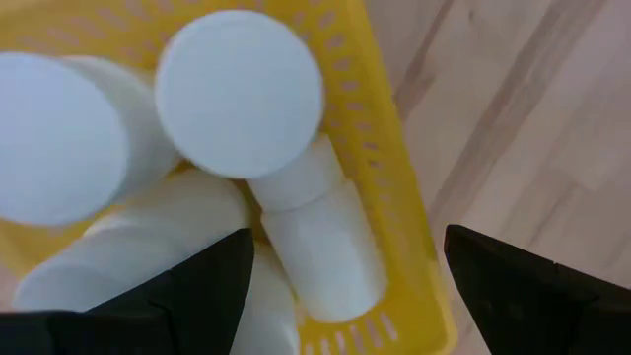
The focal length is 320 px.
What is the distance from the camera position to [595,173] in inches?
7.52

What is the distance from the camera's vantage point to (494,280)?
0.080m

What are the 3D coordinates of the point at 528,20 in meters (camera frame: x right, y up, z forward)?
(0.107, 0.081, 0.159)

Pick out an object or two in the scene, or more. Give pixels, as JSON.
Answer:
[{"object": "basket", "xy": [398, 197]}]

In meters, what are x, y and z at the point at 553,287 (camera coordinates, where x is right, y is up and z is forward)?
(0.047, -0.021, 0.063)

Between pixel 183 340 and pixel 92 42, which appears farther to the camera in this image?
pixel 92 42

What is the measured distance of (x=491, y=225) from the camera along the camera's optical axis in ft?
0.612

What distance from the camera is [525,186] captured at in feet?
0.604

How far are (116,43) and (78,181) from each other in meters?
0.078

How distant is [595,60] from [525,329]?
0.578 feet

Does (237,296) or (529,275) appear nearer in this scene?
(529,275)

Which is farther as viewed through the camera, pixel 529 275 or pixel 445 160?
pixel 445 160

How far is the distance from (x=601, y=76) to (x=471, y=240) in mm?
161

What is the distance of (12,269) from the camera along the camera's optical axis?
0.466ft

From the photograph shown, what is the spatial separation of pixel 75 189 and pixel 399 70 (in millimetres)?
137

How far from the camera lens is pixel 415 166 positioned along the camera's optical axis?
0.168 meters

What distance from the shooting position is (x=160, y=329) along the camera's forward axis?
2.16 inches

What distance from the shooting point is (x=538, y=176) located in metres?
0.184
